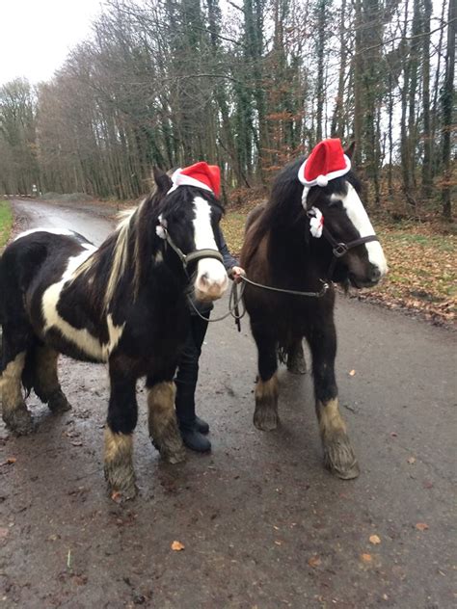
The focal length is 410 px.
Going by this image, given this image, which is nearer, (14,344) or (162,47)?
(14,344)

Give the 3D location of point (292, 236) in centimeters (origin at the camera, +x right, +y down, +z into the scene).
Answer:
(44, -46, 282)

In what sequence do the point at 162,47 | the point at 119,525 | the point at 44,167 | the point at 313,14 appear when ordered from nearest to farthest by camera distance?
the point at 119,525, the point at 313,14, the point at 162,47, the point at 44,167

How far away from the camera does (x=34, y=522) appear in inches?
101

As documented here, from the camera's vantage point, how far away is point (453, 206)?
42.3ft

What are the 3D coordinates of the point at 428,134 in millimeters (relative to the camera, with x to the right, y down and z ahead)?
(6484, -5516, 13406)

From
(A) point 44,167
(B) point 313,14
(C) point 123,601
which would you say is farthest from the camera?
(A) point 44,167

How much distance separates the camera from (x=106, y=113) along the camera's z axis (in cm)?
2619

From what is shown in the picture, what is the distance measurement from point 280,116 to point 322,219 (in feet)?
48.2

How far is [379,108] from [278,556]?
52.1ft

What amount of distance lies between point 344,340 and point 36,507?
3.96m

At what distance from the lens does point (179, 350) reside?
2.77 meters

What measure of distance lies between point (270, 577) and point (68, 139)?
35322 mm

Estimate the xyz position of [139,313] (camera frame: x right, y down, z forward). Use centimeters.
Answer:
(-54, 6, 251)

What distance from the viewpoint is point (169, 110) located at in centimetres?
2014

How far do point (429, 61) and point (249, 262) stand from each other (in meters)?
13.5

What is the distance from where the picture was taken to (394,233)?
12.3m

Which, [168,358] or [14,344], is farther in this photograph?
[14,344]

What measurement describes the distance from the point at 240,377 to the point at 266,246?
1852 mm

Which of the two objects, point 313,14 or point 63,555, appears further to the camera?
point 313,14

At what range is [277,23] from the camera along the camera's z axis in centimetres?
1597

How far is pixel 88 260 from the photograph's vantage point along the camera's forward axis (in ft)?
9.88

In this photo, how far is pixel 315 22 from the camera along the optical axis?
38.5 feet
